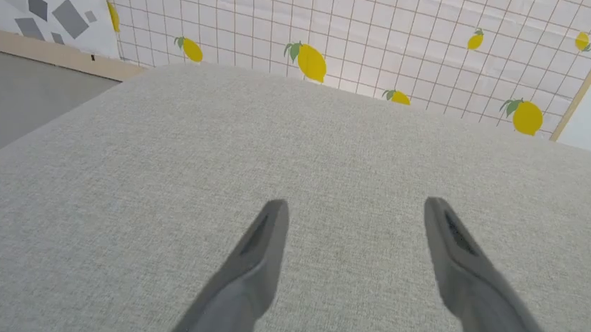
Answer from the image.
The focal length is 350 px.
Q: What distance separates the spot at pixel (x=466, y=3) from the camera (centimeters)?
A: About 74.7 cm.
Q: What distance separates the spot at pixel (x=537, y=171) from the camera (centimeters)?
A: About 31.0 cm.
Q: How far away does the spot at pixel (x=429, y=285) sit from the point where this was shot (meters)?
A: About 0.194 m.
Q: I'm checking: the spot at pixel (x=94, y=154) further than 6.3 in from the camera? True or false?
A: True.
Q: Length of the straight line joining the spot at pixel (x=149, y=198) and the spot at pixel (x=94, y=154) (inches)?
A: About 2.9 in.
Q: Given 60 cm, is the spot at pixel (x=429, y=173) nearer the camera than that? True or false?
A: True.
